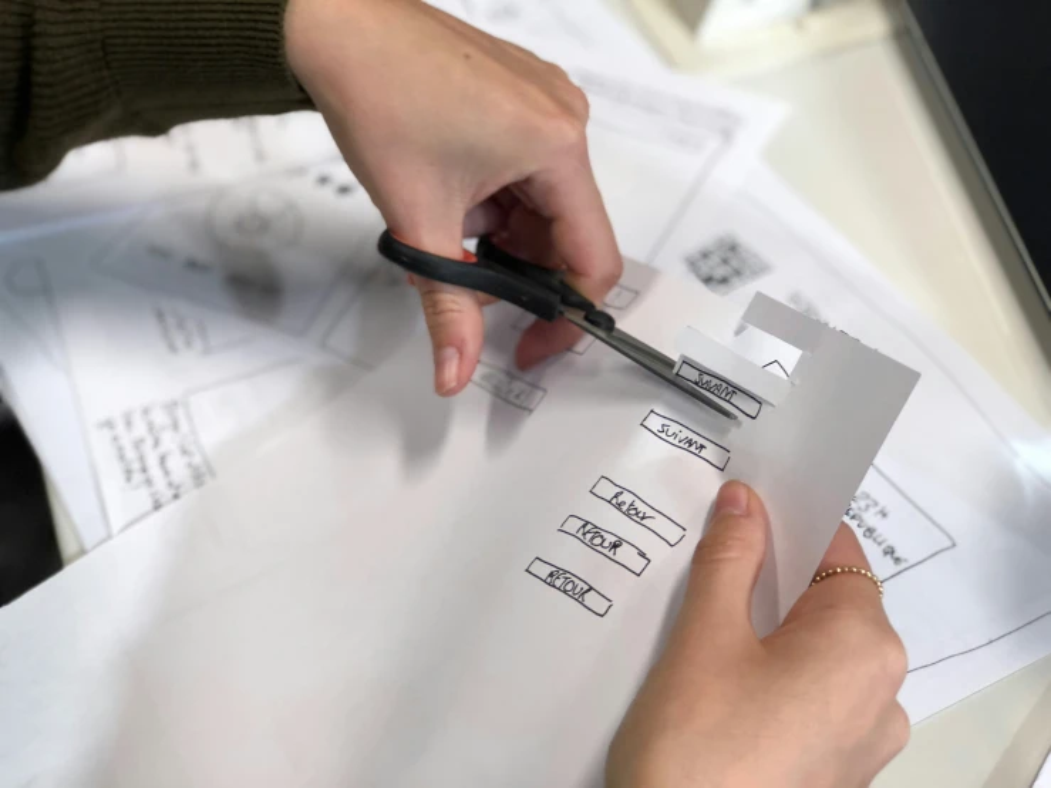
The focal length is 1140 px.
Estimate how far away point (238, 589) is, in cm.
43.7
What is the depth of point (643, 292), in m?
0.460
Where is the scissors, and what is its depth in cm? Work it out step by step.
Pixel: (538, 302)
Edges: (384, 231), (734, 416)
Size in the image = √((734 − 384)² + (416 − 231)²) = 396 px
Real size ≈ 15.5 cm
Distance from the camera = focal length × real size / size in the image = 1140 × 15.5 / 396 = 44.6 cm
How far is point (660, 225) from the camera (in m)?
0.538
